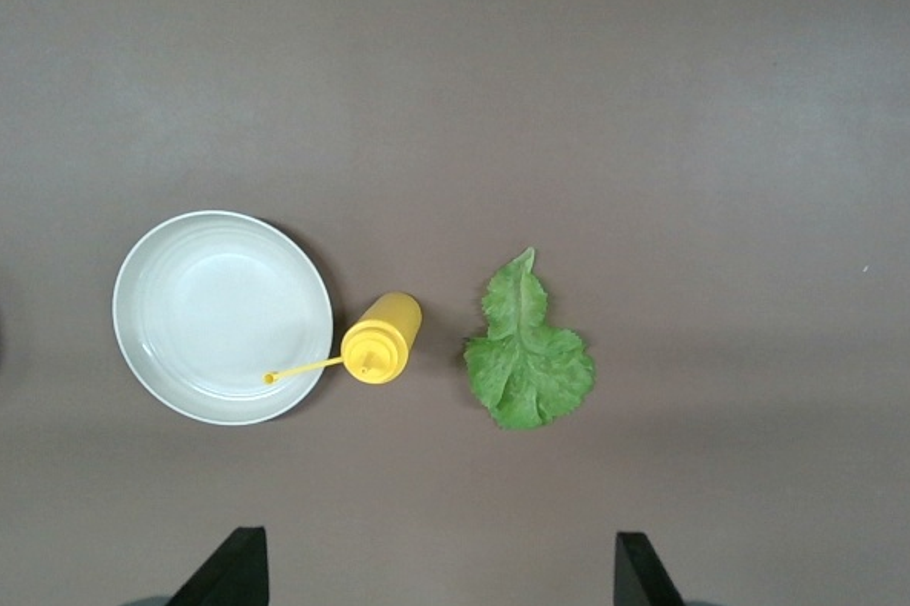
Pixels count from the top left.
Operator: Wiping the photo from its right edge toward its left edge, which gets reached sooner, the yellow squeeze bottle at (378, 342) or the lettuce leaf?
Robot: the lettuce leaf
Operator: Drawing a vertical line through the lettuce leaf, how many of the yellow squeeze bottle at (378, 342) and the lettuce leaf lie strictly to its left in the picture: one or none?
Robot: one
